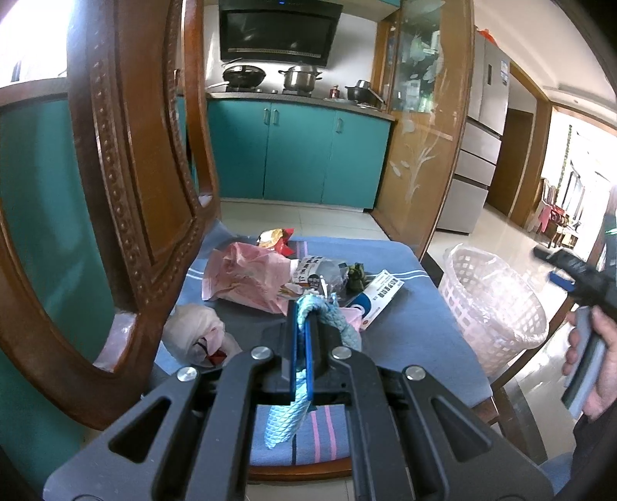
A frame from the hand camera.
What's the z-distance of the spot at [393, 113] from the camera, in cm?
The camera sees the spot at [393, 113] at a depth of 143.1cm.

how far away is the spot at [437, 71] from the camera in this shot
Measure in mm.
The spot at [437, 71] lies at roughly 858mm from the camera.

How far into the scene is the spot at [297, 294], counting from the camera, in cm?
In camera coordinates, the spot at [297, 294] has a depth of 27.0cm.

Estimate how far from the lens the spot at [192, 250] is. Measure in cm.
The spot at [192, 250] has a depth from the camera of 28.8cm.

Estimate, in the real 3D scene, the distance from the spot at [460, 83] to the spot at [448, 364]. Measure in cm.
From the spot at [460, 83] to the spot at [448, 364] it is 119.1cm.

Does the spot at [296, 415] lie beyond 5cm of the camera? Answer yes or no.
Yes.

